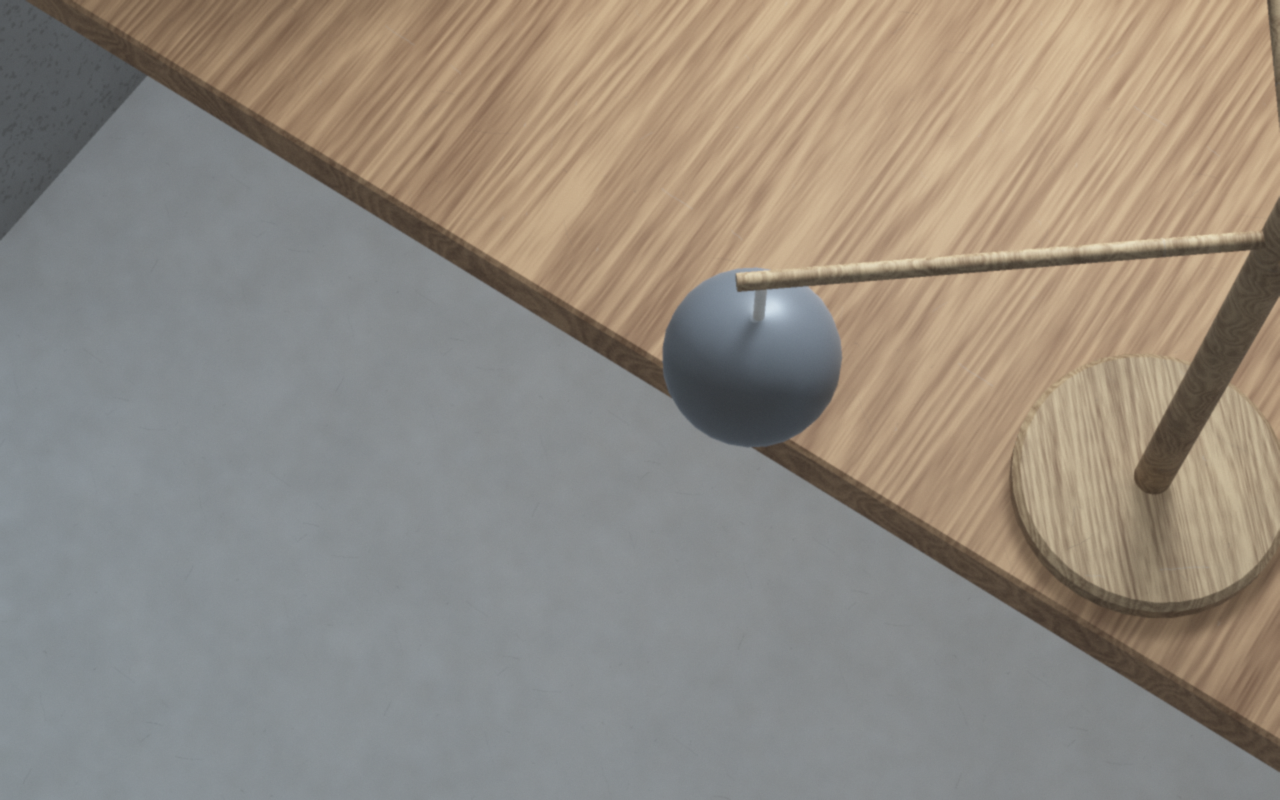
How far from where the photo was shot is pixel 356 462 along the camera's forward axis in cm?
175.2

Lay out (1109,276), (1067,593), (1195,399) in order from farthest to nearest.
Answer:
1. (1109,276)
2. (1067,593)
3. (1195,399)

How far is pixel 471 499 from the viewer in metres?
1.738

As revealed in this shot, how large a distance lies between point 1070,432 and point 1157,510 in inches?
1.87

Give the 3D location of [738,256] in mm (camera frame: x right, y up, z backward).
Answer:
(43, 62, -947)

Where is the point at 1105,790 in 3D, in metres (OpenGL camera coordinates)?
(0.350, -0.294, -1.638)

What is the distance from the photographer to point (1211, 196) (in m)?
0.956

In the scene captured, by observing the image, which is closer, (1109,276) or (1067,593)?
(1067,593)

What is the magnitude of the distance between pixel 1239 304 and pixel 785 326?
155 millimetres

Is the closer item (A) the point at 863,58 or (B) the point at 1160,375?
(B) the point at 1160,375

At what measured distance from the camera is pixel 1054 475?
0.889m

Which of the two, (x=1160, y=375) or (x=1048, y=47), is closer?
(x=1160, y=375)

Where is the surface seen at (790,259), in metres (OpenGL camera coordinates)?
(0.065, 0.061, -0.946)

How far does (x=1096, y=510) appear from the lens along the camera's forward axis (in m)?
0.883

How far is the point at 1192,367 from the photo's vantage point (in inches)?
31.05

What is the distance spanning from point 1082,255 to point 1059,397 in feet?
0.721

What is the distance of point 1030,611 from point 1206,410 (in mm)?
136

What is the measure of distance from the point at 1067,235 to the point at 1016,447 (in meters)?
0.110

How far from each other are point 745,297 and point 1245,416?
28.6 cm

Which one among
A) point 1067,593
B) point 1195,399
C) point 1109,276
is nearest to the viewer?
point 1195,399

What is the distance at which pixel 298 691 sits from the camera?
1677 millimetres

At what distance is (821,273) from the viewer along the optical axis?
686mm

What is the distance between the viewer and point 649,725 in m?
1.662
